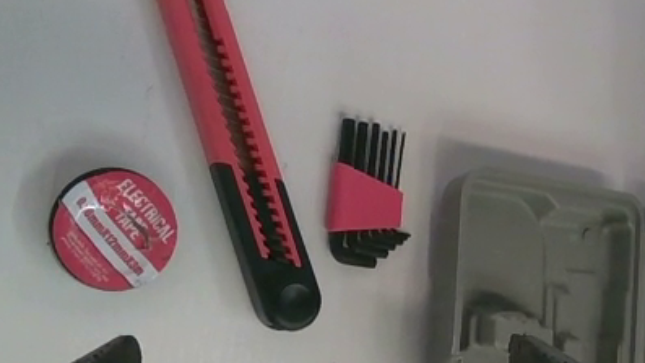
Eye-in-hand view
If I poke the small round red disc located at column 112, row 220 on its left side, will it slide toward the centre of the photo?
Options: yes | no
yes
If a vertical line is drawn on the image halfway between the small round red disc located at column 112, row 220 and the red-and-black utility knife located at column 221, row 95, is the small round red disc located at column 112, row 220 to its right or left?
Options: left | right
left
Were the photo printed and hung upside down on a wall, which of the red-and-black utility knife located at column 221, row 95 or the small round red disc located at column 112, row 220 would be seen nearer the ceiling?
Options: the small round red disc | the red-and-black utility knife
the small round red disc
